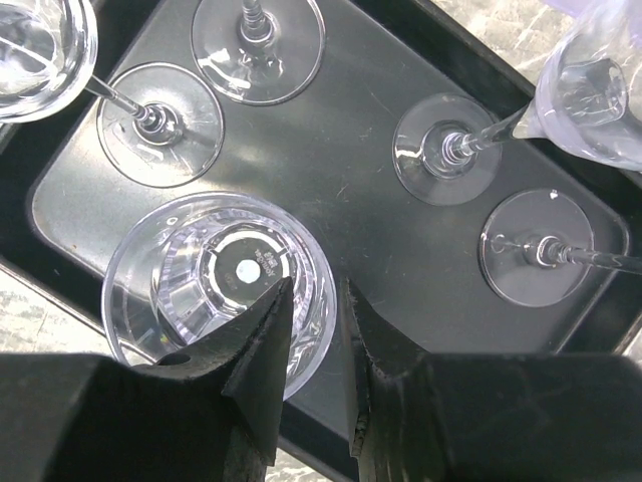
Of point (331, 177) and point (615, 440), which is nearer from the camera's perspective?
point (615, 440)

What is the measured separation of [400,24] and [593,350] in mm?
223

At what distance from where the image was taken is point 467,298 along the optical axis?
0.241m

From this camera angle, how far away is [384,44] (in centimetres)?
22.5

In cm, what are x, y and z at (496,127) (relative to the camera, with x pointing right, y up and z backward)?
(7.2, 4.8, -16.8)

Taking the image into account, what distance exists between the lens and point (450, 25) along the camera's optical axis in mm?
205

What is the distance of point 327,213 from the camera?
231mm

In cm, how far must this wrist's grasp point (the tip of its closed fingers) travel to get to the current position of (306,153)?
10.3

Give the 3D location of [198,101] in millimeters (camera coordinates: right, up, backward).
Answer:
(-73, 76, -218)

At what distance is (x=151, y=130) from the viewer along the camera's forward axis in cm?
21.7

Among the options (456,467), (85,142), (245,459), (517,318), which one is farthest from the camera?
(517,318)

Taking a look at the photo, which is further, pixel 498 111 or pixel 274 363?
pixel 498 111

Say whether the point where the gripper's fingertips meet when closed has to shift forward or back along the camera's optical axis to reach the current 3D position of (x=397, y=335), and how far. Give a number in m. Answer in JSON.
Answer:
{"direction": "back", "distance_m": 0.058}

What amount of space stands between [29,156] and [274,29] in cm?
14.7

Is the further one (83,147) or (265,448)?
(83,147)

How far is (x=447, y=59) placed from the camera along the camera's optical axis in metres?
0.220

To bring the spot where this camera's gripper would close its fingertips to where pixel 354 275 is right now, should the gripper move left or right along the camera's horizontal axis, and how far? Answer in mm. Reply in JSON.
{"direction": "right", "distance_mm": 21}

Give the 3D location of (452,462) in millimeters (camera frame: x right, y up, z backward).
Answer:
(9, -16, -29)

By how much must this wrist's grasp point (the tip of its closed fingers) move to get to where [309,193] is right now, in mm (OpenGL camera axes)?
(-6, 45, -80)

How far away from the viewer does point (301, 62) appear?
221 mm

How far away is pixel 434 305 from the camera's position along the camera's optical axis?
0.240 m

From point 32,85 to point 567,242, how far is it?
265 mm

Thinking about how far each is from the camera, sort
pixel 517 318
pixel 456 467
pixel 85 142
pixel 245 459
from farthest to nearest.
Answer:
pixel 517 318 → pixel 85 142 → pixel 245 459 → pixel 456 467

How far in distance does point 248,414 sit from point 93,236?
187mm

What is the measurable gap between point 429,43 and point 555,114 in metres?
0.129

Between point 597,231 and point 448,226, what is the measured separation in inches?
3.74

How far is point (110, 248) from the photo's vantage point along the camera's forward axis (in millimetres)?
222
